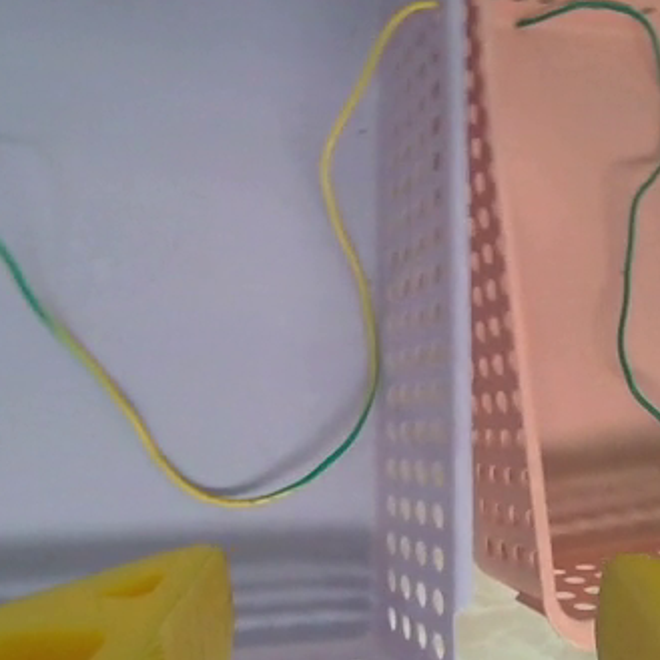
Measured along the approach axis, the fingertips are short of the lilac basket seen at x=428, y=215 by 22.2 centimeters.
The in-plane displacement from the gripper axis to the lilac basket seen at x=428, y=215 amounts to 0.5 centimeters right and 3.3 centimeters down.
